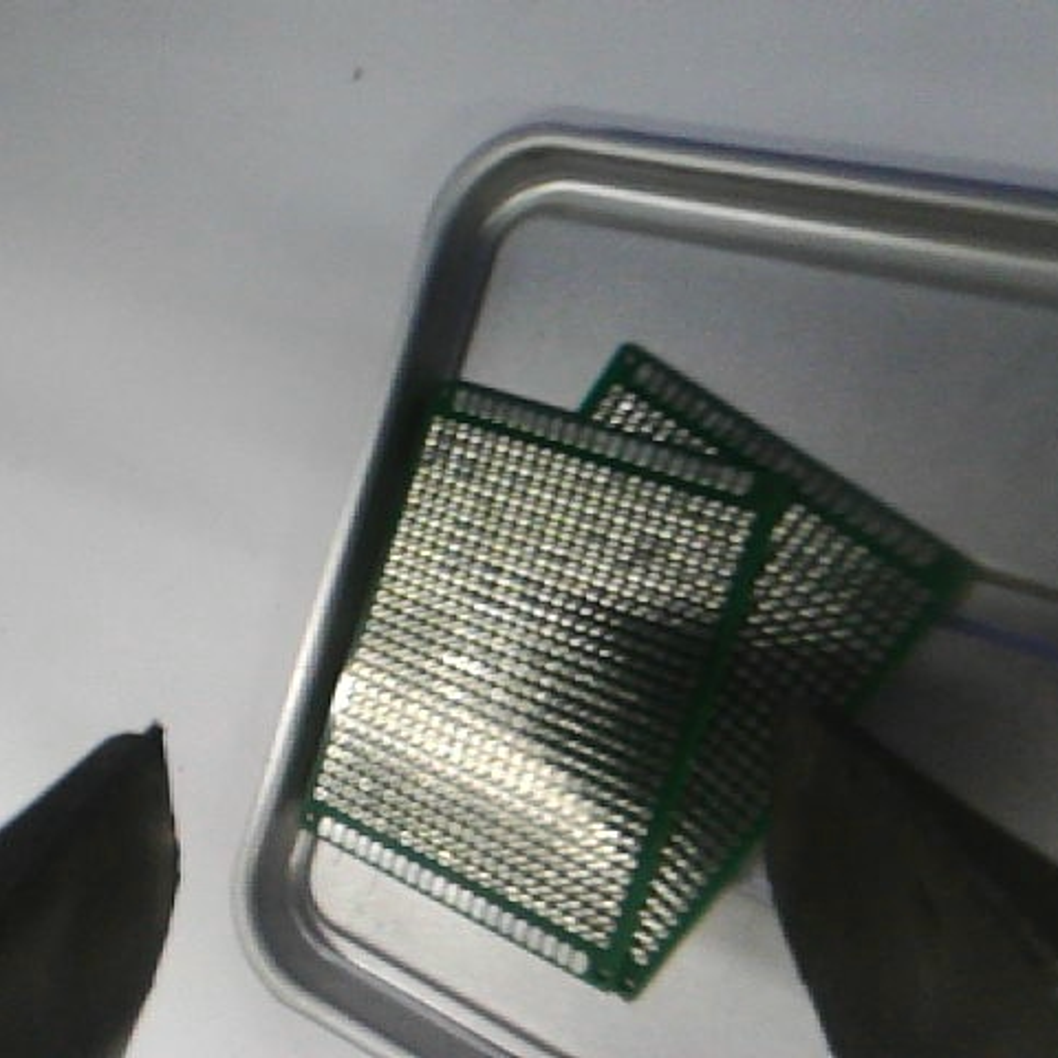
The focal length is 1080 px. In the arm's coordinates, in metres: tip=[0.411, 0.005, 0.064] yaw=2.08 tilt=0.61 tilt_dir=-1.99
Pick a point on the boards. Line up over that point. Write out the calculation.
Boards: at (479, 759)
Where the gripper would land: (613, 746)
Offset right in the image ≈ -0.022 m
Offset up in the image ≈ -0.003 m
Image right, in the arm's axes = (cos(yaw), sin(yaw)) = (cos(2.08), sin(2.08)) = (-0.487, 0.873)
Image up, in the arm's axes = (-sin(yaw), cos(yaw)) = (-0.873, -0.487)
Move = offset right × image right + offset up × image up = -0.022 × (-0.487, 0.873) + (-0.003) × (-0.873, -0.487) = (0.013, -0.018) m
New position = tip + move = (0.411, 0.005) + (0.013, -0.018) = (0.424, -0.013) m
Length of the move = √(0.013² + (-0.018)²) = 0.022 m
Already lined up (within 0.02 m)? 0.022 ≥ 0.02, so no
